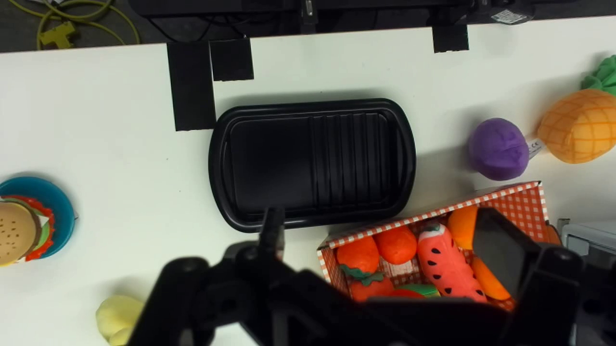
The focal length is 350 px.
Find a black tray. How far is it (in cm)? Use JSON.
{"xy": [315, 159], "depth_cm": 46.5}
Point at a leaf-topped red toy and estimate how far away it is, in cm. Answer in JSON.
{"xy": [445, 268], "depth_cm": 44.4}
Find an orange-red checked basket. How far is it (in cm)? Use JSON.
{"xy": [518, 200], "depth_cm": 43.8}
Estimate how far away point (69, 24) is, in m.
1.098
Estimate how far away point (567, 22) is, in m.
0.490
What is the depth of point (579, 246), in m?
0.486
